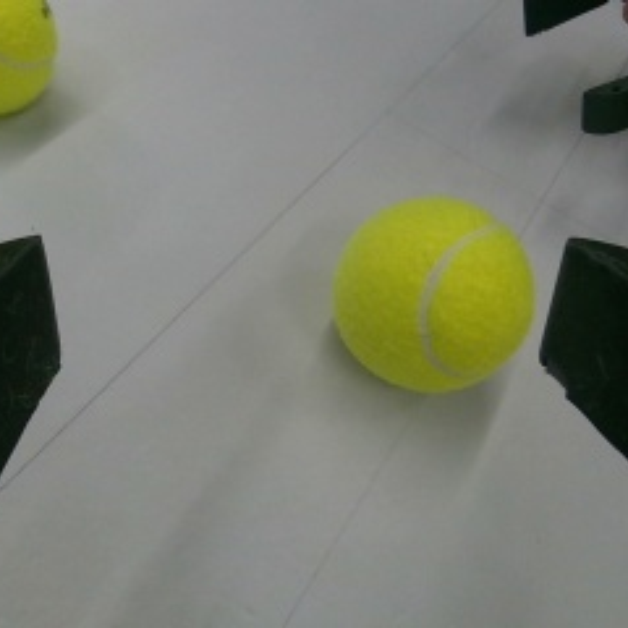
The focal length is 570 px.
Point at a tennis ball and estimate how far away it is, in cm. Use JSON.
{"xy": [433, 281], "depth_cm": 16.8}
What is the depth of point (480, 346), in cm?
17.0
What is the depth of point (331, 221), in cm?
25.5
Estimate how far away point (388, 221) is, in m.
0.183
